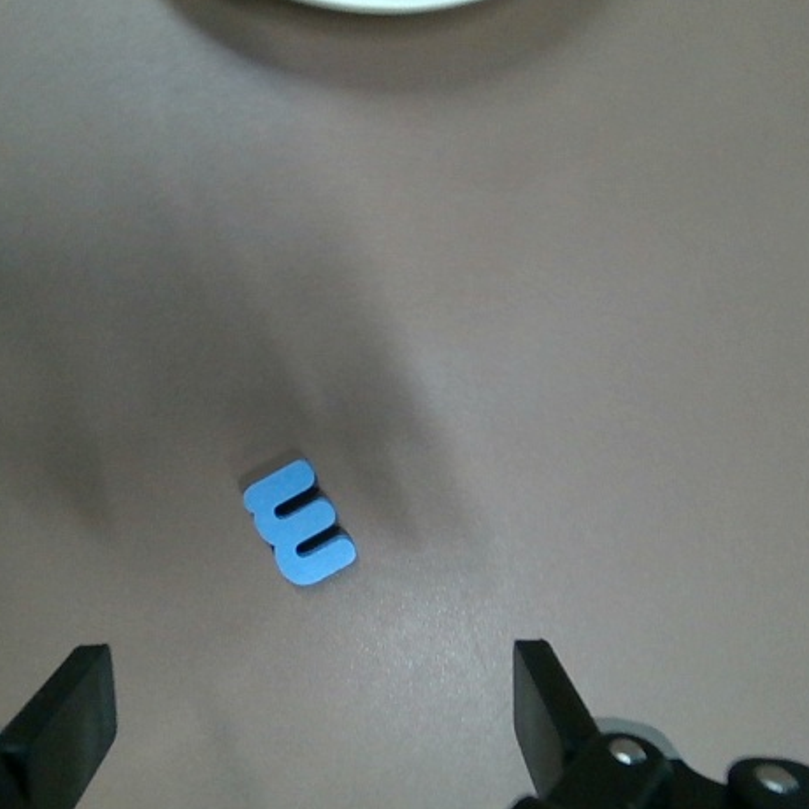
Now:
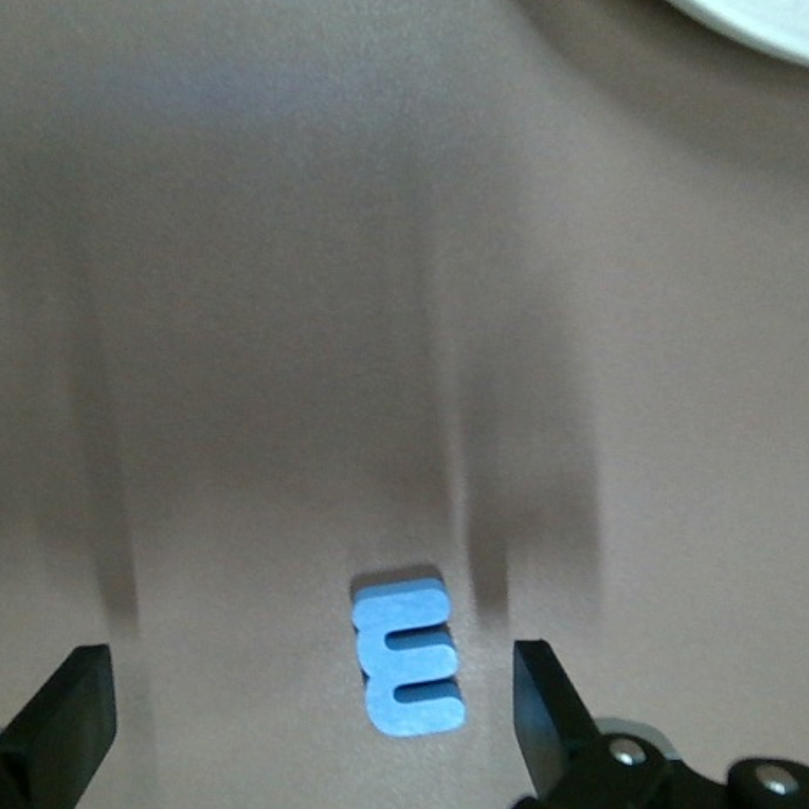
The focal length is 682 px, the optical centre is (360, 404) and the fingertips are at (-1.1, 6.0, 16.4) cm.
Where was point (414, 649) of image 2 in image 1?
[299, 512]
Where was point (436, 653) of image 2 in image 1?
[316, 510]
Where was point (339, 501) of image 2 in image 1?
[208, 424]
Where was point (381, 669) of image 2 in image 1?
[280, 537]
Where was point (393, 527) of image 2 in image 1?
[255, 430]
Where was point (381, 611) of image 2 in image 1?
[266, 493]
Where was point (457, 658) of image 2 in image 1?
[333, 508]
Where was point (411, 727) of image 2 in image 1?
[319, 573]
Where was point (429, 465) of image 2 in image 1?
[266, 376]
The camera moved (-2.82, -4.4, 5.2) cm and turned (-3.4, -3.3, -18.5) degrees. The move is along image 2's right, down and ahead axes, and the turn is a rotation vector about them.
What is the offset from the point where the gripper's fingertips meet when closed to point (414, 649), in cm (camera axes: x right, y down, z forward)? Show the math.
Same point in image 1: (299, 512)
Lens distortion: small
With the camera's turn undone = (299, 512) rotated by (3.4, 3.3, 18.5) degrees = (314, 453)
Shift in y = 453 − 649 = -196 px
Pixels from centre = 453 − 404 = 49 px
Depth = (focal length × move down − pixels from centre × move ahead) / shift = (682 × (-4.4) − 49 × 5.2) / (-196) = (-3000.8 − 254.8) / (-196) = -3255.6 / (-196) = 16.6 cm
Right of the camera = (x − centre x) × depth / focal length = (414 − 360) × 16.6 / 682 = 1.3 cm
Down from the camera = (y − centre y) × depth / focal length = (649 − 404) × 16.6 / 682 = 6.0 cm
Offset = (right, down, depth) − fingertips = (1.3, 6.0, 16.6) − (-1.1, 6.0, 16.4) = (2.4, 0.0, 0.2) cm
Between the fingers? maybe
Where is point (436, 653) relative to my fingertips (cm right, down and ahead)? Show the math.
Same point in image 1: (316, 510)
Lens distortion: small
With the camera's turn undone = (316, 510) rotated by (3.4, 3.3, 18.5) degrees = (330, 456)
Shift in y = 456 − 653 = -197 px
Pixels from centre = 456 − 404 = 52 px
Depth = (focal length × move down − pixels from centre × move ahead) / shift = (682 × (-4.4) − 52 × 5.2) / (-197) = (-3000.8 − 270.4) / (-197) = -3271.2 / (-197) = 16.6 cm
Right of the camera = (x − centre x) × depth / focal length = (436 − 360) × 16.6 / 682 = 1.8 cm
Down from the camera = (y − centre y) × depth / focal length = (653 − 404) × 16.6 / 682 = 6.1 cm
Offset = (right, down, depth) − fingertips = (1.8, 6.1, 16.6) − (-1.1, 6.0, 16.4) = (2.9, 0.1, 0.2) cm
Between the fingers? maybe
